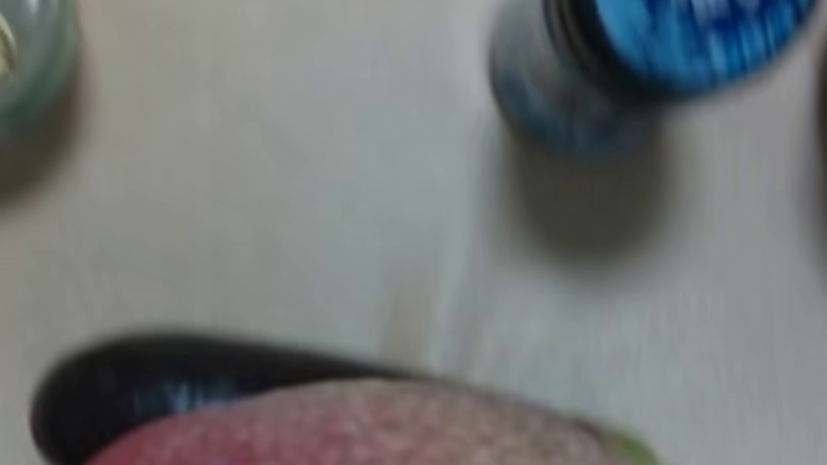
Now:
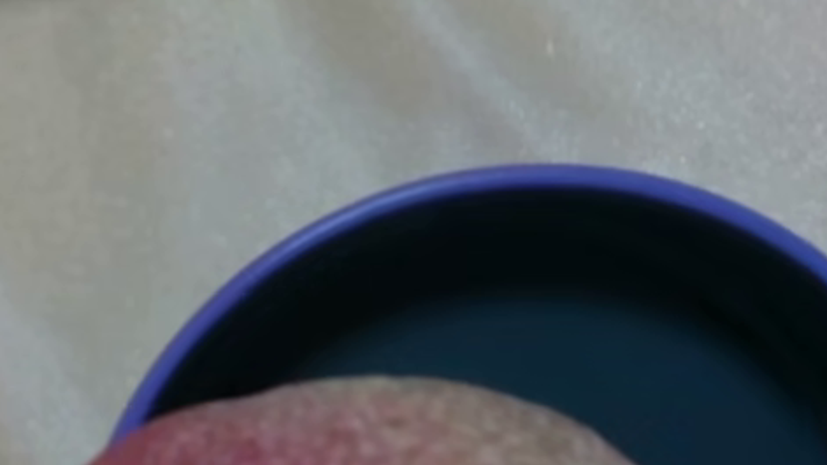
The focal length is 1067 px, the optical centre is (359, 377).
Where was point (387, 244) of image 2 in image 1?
out of view
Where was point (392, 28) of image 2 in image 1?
out of view
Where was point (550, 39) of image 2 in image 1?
out of view
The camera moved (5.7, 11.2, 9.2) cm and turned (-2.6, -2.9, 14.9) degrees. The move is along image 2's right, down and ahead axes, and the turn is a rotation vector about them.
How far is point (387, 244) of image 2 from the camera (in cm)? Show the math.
Match in image 1: out of view, so can't triangulate
Depth ≈ 17.3 cm
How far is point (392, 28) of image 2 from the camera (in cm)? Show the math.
Match in image 1: out of view, so can't triangulate
Depth ≈ 19.6 cm
